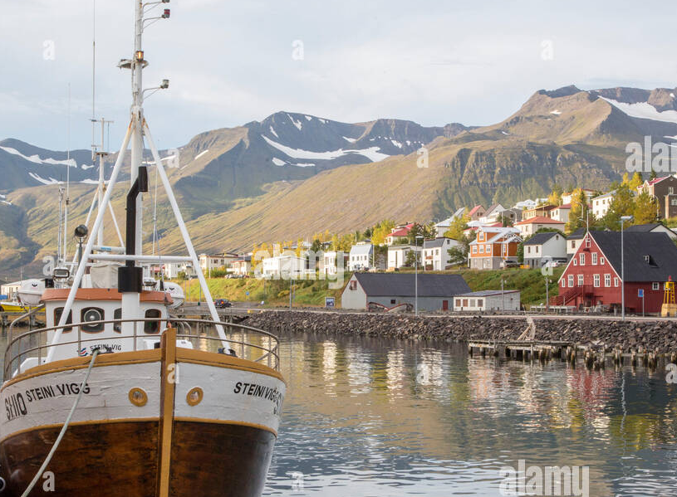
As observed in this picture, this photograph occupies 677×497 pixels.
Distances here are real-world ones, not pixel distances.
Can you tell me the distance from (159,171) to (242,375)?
4207 mm

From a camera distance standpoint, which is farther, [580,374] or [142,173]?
[580,374]

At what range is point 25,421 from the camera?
1391 cm

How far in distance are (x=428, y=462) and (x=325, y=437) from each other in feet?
16.9

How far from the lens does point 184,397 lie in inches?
509

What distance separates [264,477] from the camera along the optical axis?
15868 millimetres

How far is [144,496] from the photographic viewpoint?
42.7 feet

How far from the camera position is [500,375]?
170 feet

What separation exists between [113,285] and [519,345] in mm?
53963

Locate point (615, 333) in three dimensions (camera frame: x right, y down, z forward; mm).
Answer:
(22475, 6921, 69877)

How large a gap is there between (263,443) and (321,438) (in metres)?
14.5

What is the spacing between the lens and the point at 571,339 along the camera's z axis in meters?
71.8

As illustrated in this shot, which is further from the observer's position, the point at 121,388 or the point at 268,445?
the point at 268,445

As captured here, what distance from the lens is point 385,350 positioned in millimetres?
73466

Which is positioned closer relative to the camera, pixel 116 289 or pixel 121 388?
pixel 121 388

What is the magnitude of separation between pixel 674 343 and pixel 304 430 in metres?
42.0

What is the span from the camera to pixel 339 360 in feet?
205

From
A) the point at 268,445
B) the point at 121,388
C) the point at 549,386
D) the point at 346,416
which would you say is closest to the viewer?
the point at 121,388

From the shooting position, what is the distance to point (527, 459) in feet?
84.6

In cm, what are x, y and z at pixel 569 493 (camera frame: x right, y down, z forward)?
(585, 622, 2152)

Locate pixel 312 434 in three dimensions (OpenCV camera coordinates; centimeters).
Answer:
(-91, 661, 2988)

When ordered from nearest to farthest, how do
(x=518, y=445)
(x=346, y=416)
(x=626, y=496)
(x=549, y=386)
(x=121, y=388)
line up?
(x=121, y=388)
(x=626, y=496)
(x=518, y=445)
(x=346, y=416)
(x=549, y=386)

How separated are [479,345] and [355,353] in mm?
10206
